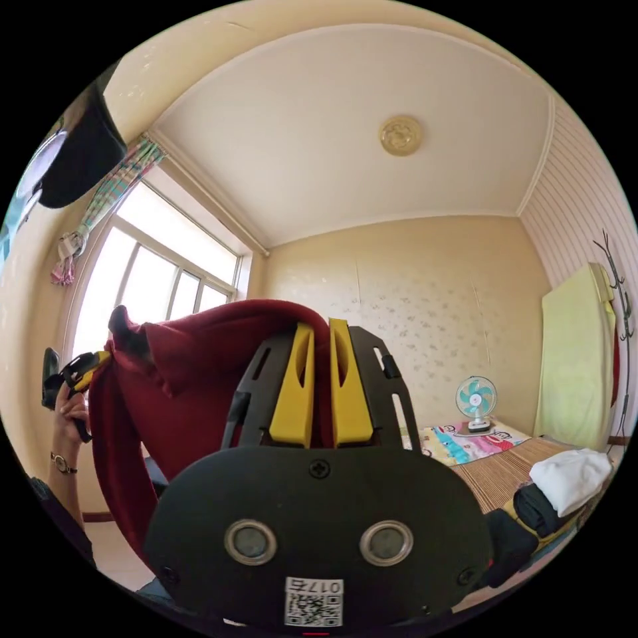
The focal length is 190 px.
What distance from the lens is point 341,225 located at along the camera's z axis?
8.043 ft

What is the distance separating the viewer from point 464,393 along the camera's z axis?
1.399m

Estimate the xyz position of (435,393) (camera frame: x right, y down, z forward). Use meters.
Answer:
(1.195, 0.678, 1.620)

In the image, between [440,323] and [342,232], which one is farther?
[342,232]

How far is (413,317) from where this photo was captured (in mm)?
1874

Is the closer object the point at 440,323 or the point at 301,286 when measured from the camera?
the point at 440,323

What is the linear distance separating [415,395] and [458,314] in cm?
96.8

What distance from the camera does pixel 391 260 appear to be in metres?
2.092

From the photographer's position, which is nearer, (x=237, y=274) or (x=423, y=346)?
(x=423, y=346)

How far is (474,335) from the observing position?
5.091ft

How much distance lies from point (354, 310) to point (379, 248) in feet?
2.867

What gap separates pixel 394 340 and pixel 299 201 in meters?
2.064

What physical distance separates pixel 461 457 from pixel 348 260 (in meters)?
2.354

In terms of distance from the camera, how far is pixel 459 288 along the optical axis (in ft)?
5.597

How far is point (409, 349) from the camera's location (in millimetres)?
1827

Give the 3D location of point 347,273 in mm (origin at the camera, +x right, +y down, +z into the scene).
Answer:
(374, -664, 2286)

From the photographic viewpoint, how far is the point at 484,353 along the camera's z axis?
4.828ft

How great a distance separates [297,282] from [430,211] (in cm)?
208.2

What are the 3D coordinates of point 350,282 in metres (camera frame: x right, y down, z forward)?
(0.397, -0.534, 2.244)

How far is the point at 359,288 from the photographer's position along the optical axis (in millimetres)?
2186

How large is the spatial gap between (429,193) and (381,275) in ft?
4.054
